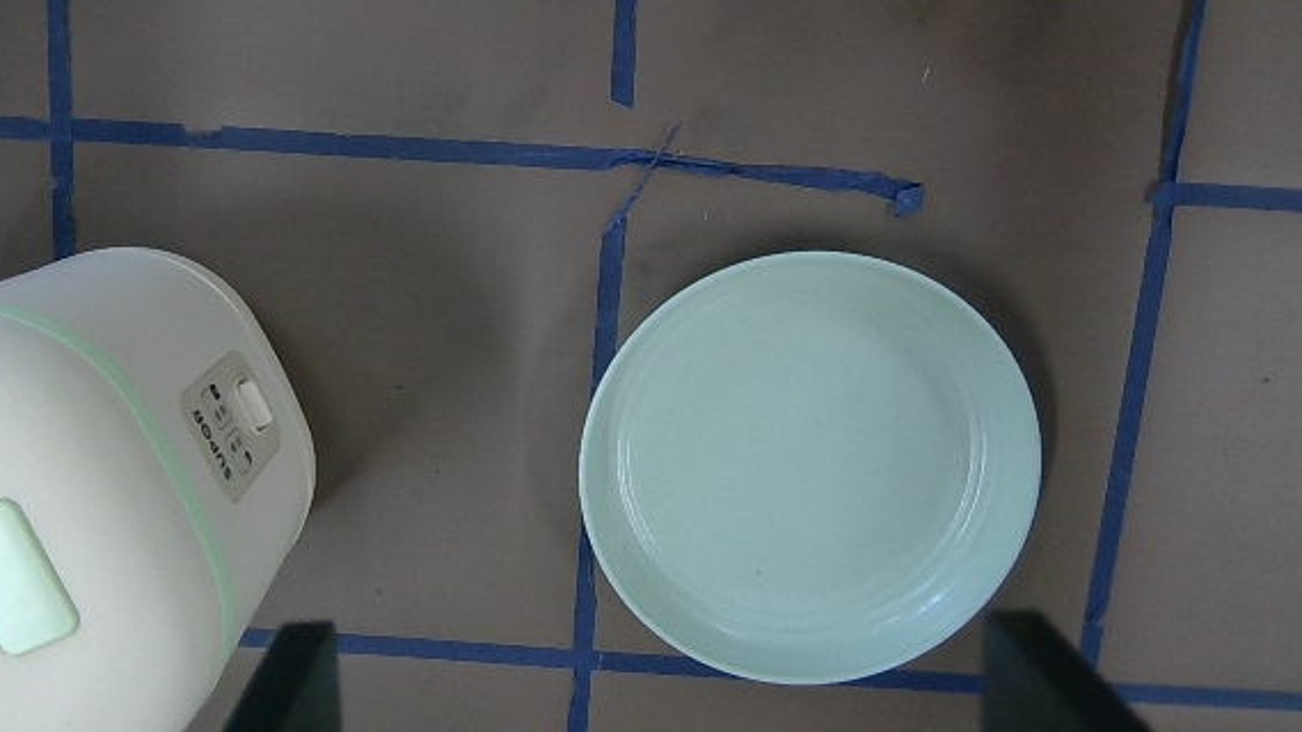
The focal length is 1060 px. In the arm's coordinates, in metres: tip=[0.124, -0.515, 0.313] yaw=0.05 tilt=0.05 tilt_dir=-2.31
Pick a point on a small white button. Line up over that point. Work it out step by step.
Small white button: pixel (257, 410)
Going straight down, the gripper lands at: (627, 298)
Offset right in the image: about -0.144 m
Offset up in the image: about -0.029 m
Image right, in the arm's axes = (cos(yaw), sin(yaw)) = (cos(0.05), sin(0.05)) = (0.999, 0.050)
Image up, in the arm's axes = (-sin(yaw), cos(yaw)) = (-0.050, 0.999)
Move = offset right * image right + offset up * image up = -0.144 * (0.999, 0.050) + (-0.029) * (-0.050, 0.999) = (-0.142, -0.036) m
Target = tip + move = (0.124, -0.515) + (-0.142, -0.036) = (-0.018, -0.551) m
Length of the move = sqrt((-0.142)^2 + (-0.036)^2) = 0.146 m
Lined up before the move (within 0.02 m)? 0.146 >= 0.02, so no
